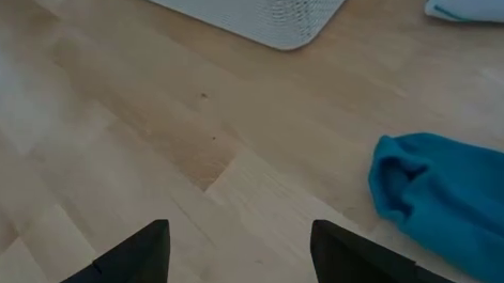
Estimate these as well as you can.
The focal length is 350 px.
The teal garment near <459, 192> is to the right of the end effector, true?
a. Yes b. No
a
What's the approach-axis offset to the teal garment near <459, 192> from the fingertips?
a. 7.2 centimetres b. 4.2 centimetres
a
